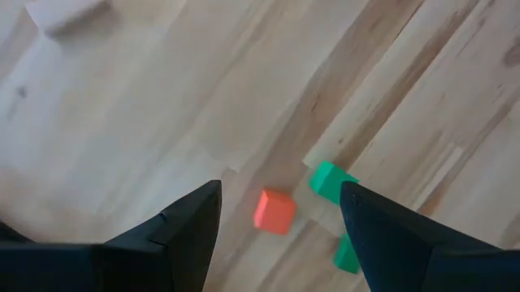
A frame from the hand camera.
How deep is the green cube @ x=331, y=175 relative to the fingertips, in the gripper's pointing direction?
Still 121 millimetres.
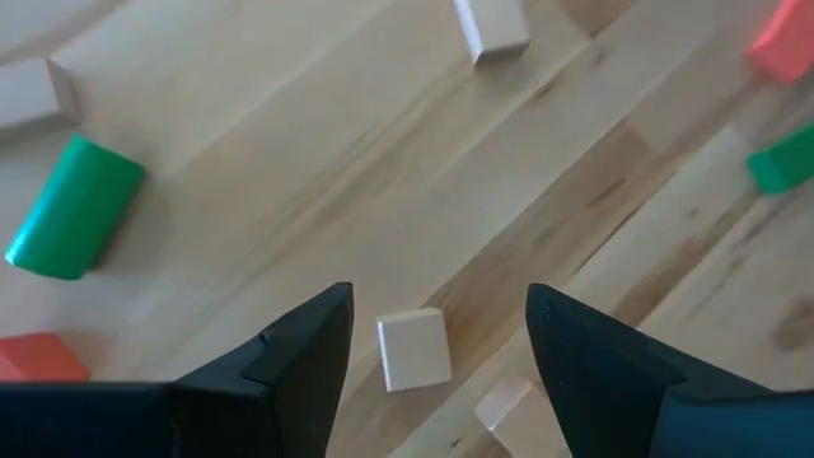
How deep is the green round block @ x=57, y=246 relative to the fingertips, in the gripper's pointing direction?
Still 69 millimetres.
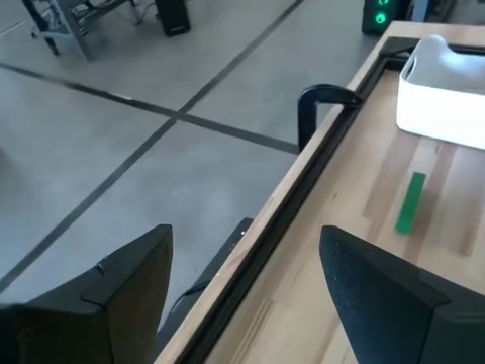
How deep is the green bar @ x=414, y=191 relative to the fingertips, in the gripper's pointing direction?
Still 260 millimetres.
